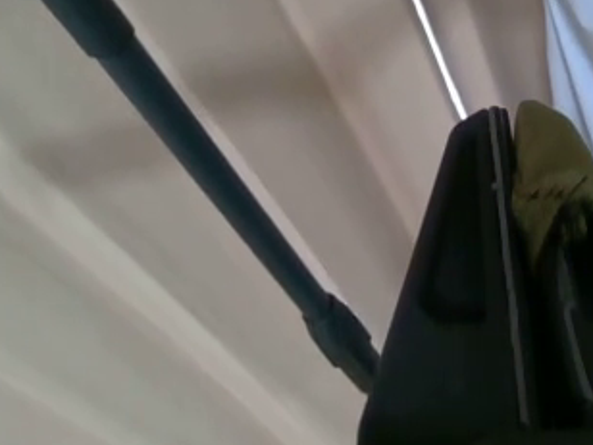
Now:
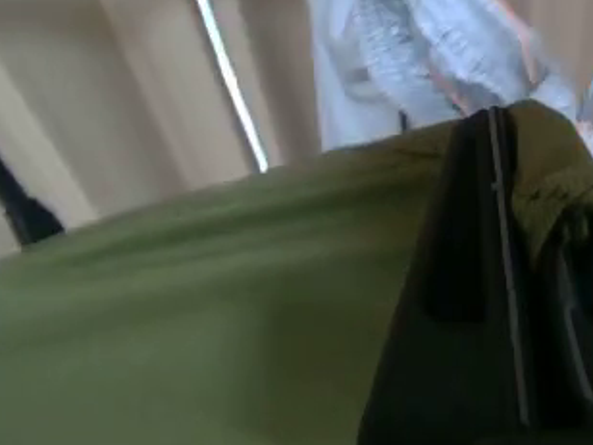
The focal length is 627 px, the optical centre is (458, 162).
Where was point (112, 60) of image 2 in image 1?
[333, 119]
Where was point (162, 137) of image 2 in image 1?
[388, 193]
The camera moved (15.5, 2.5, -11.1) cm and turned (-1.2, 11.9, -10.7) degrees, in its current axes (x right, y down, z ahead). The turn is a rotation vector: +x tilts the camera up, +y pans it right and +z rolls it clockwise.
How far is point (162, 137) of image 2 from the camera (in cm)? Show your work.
Same point in image 1: (388, 193)
Lens distortion: small
Without the rotation = (388, 193) rotated by (1.2, -11.9, 10.7) degrees = (248, 154)
Parallax in x = 248 - 162 = 86 px
Pixels from centre = 248 - 458 = -210 px
Depth = (focal length * move right - pixels from centre * move ahead) / parallax = (627 * 15.5 - (-210) * (-11.1)) / 86 = (9718.5 - 2331) / 86 = 7387.5 / 86 = 85.9 cm
